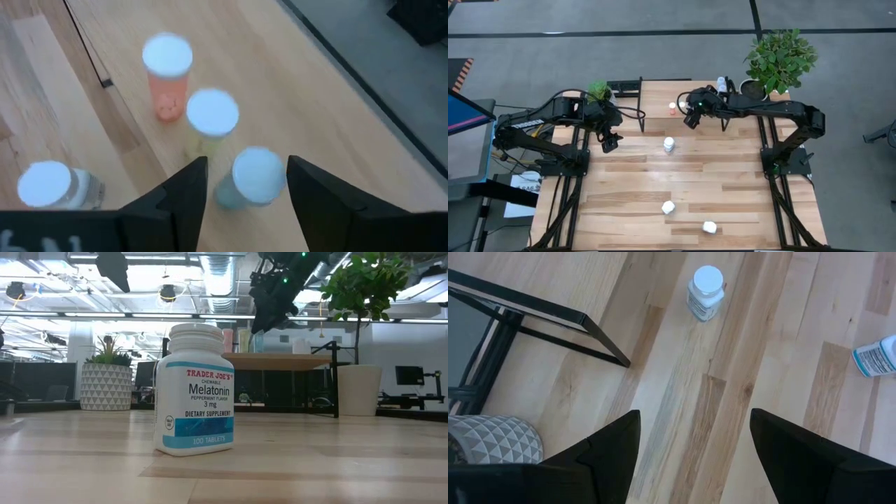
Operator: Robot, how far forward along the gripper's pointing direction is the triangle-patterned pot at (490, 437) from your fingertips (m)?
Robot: 0.124 m.
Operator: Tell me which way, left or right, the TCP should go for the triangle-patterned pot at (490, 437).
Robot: Left.
